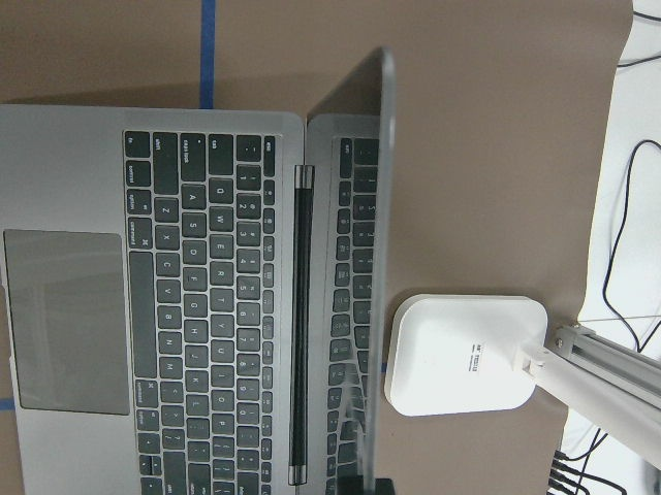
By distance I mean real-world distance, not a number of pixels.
| range pixel (49,396) to pixel (433,434) | 13.9 inches |
| extra depth of pixel (433,434) over pixel (180,355) | 5.9 inches |
| measured distance pixel (413,198) to pixel (420,68) | 4.4 inches |
| pixel (413,198) depth value | 17.2 inches |
| pixel (420,68) distance from viewpoint | 16.4 inches |
| camera range to pixel (3,27) | 12.5 inches |
